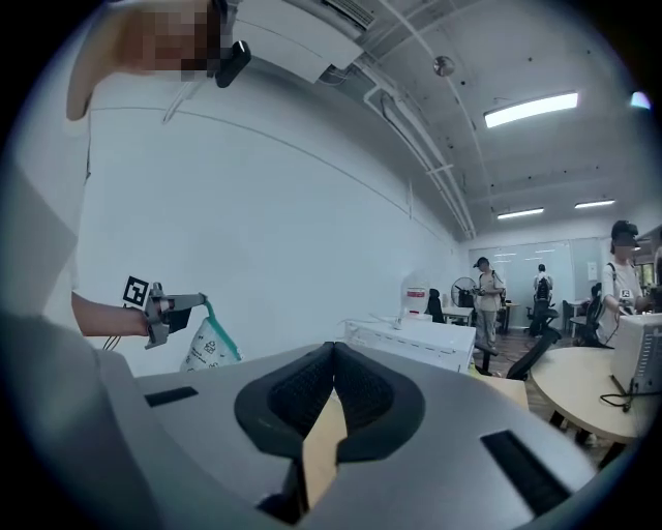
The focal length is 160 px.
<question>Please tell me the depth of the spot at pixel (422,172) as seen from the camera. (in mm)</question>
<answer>2641 mm</answer>
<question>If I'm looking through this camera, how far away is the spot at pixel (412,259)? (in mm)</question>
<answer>1972 mm</answer>
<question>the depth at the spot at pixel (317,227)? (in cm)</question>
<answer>109.1 cm</answer>
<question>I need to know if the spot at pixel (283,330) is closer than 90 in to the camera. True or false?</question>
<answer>True</answer>
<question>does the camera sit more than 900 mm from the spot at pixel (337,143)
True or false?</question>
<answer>True</answer>
